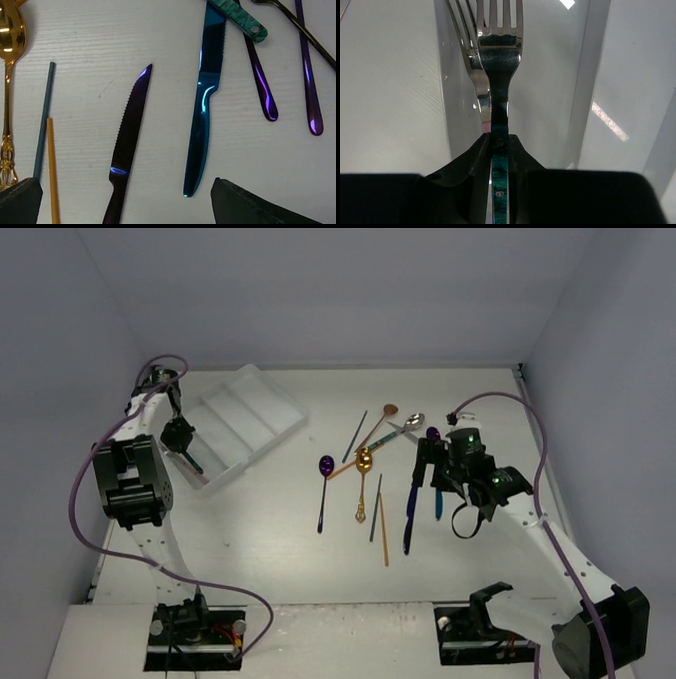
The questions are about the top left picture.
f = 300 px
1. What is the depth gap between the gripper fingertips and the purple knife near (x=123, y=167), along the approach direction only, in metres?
The purple knife near (x=123, y=167) is 0.091 metres ahead.
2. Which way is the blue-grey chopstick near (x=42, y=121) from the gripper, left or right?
That's left.
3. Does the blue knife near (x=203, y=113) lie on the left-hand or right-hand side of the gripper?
That's right.
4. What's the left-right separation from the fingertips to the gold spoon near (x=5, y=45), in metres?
It's 0.114 metres left.
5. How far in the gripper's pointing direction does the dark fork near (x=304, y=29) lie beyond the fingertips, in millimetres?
Approximately 156 millimetres.
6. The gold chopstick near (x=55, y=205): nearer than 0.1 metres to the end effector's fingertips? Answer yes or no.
No
